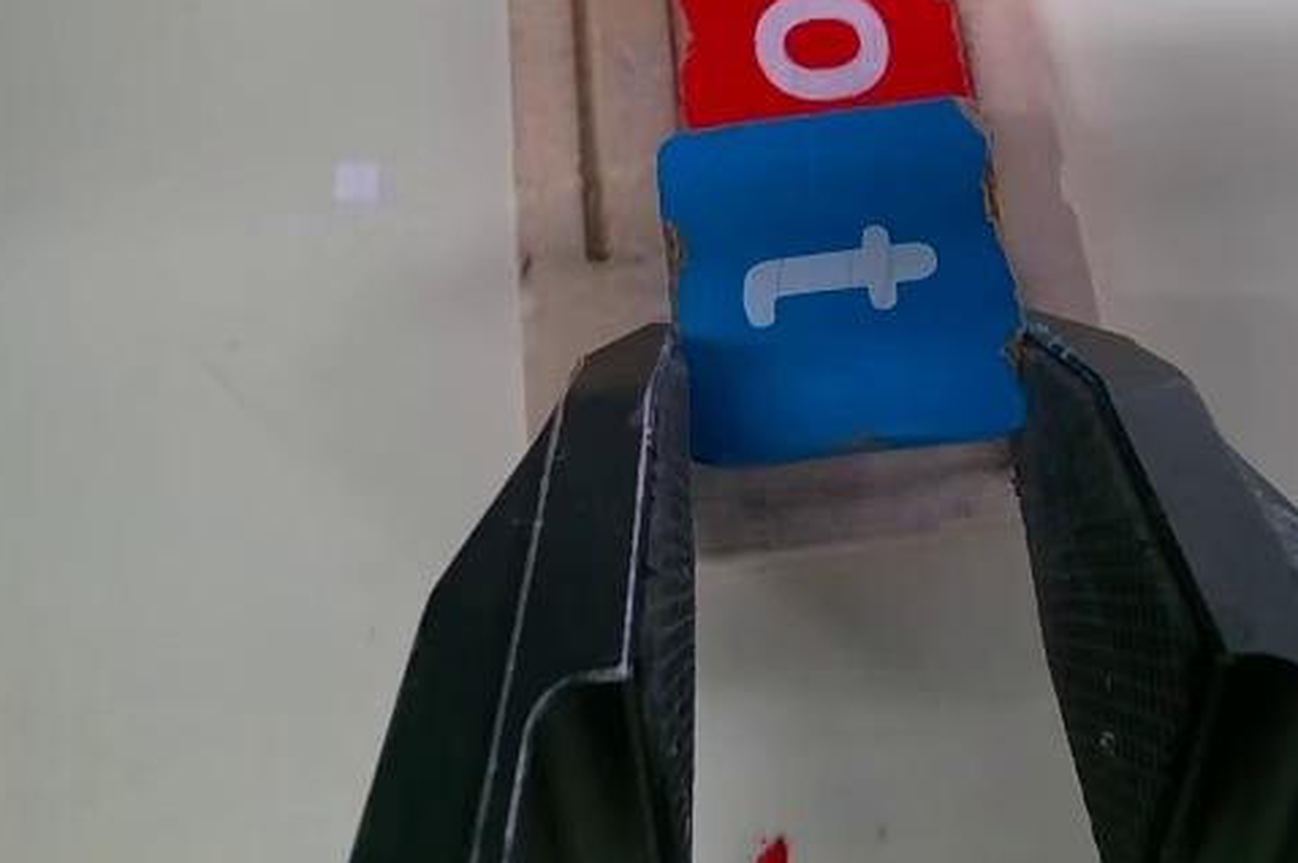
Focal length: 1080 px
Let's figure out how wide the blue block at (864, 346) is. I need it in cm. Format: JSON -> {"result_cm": 3.0}
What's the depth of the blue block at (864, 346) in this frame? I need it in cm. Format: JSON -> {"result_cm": 9.6}
